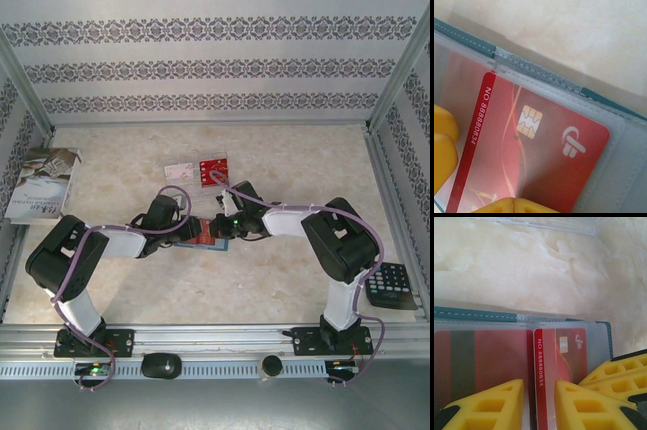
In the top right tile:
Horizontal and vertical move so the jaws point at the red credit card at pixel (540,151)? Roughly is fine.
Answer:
right 1 centimeter and up 3 centimeters
